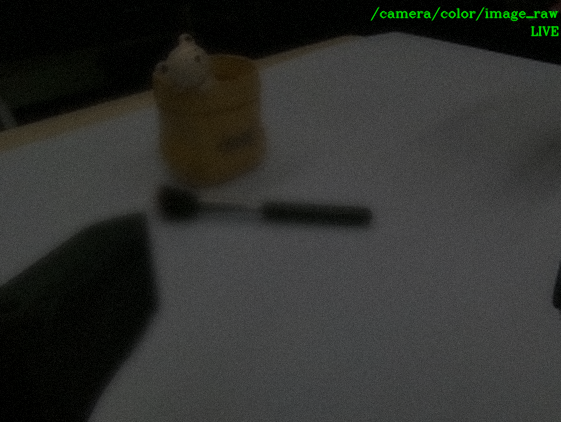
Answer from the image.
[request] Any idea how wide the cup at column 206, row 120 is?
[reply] 7.2 cm
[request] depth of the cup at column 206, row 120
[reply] 28.6 cm
